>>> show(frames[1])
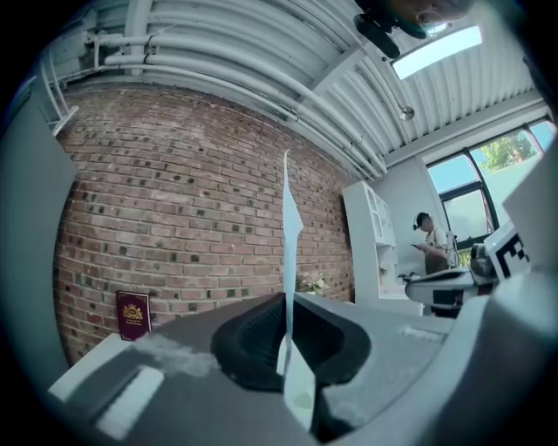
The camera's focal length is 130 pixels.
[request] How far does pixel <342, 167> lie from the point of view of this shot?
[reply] 1.70 m
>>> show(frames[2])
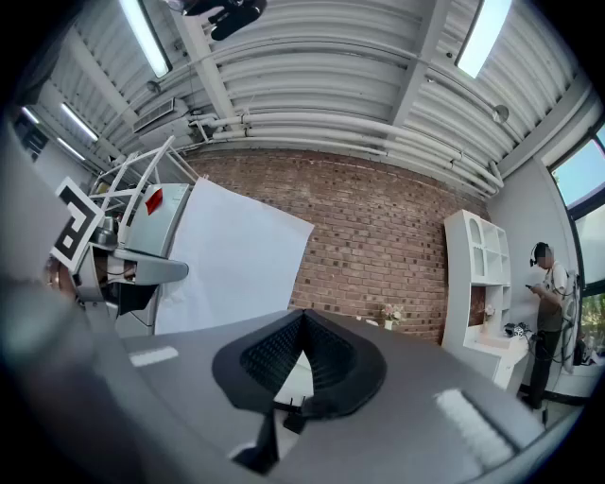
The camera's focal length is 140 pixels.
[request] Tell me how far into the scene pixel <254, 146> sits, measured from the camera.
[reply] 1.54 m
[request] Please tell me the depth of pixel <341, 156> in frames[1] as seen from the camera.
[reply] 1.65 m
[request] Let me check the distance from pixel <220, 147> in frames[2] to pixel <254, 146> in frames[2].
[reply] 0.55 m
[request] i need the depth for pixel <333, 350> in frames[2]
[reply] 0.07 m
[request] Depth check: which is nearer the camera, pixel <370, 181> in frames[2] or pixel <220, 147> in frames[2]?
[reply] pixel <370, 181> in frames[2]
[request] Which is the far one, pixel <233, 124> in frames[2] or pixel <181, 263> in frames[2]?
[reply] pixel <233, 124> in frames[2]
